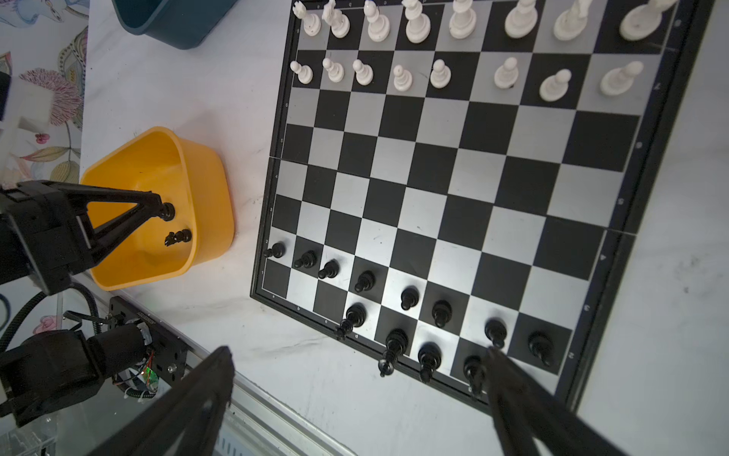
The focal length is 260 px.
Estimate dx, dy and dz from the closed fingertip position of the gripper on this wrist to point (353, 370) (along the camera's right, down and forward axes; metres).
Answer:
(-0.001, 0.110, 0.188)

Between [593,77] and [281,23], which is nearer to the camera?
[593,77]

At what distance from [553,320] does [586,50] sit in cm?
18.2

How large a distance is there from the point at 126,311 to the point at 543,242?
1.963 ft

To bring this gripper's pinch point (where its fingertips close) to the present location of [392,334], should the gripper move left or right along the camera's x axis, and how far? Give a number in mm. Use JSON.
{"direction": "right", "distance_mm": 35}

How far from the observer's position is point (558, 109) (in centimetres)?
18.4

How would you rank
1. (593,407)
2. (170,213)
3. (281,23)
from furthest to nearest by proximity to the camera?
(170,213) > (281,23) > (593,407)

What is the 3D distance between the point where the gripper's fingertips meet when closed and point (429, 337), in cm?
15.8

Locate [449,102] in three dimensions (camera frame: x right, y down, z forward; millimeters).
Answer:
(78, -88, 212)

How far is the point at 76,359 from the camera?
0.34 m

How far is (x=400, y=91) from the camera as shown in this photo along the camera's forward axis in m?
0.23

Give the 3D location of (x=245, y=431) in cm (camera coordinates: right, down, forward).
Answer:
(-15.1, 27.9, 35.3)

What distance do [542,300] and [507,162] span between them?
0.10 m

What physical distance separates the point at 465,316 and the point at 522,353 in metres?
0.05

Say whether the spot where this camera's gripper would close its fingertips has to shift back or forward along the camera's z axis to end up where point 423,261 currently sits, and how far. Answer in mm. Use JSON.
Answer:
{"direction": "forward", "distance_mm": 132}

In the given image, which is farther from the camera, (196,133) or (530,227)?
(196,133)

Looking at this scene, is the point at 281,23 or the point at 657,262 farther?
the point at 281,23

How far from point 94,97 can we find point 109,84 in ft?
0.18

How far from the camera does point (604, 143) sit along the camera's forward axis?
17.5 cm

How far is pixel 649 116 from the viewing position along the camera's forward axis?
0.17m

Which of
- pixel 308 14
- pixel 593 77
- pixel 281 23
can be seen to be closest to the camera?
pixel 593 77

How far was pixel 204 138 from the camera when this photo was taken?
358 mm

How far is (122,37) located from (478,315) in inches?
25.28

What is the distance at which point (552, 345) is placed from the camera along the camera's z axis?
19.1 centimetres

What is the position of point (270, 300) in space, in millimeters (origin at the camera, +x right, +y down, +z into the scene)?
(-98, 92, 296)

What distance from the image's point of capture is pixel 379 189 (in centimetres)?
23.9

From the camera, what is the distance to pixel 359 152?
0.805ft
